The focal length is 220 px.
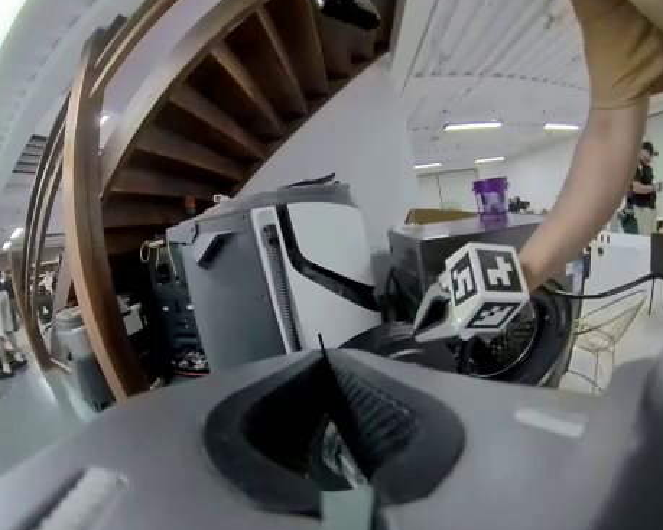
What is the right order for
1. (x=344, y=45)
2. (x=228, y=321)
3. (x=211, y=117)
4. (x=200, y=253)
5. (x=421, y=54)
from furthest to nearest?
(x=421, y=54), (x=344, y=45), (x=211, y=117), (x=228, y=321), (x=200, y=253)

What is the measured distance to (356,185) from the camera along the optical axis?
184.3 cm

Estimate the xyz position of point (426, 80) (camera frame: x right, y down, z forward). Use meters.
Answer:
(1.211, -2.213, 2.019)

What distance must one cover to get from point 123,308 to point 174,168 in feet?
3.066

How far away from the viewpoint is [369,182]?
184.1 centimetres

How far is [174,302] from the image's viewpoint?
4.078 feet

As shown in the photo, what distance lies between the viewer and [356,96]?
1.624m

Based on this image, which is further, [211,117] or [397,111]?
[397,111]

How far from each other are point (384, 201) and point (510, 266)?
1798mm

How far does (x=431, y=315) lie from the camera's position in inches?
13.43

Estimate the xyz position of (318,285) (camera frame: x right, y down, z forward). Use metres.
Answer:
(-0.039, 0.062, 0.666)

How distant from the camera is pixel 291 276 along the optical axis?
0.649 meters

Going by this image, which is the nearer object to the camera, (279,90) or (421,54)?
(279,90)

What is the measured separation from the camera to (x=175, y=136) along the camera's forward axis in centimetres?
92.2

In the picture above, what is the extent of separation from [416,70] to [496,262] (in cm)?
290.0

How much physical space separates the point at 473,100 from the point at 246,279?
400.3 cm

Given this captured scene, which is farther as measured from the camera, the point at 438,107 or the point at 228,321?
the point at 438,107

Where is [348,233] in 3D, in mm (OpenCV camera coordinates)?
(57, -102, 696)

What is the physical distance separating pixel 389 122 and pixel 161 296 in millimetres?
2331

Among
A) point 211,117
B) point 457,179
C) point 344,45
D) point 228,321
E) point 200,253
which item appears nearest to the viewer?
point 200,253

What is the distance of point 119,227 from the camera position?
3.256ft

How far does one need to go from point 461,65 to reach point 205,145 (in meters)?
2.879

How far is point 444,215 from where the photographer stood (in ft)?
4.484
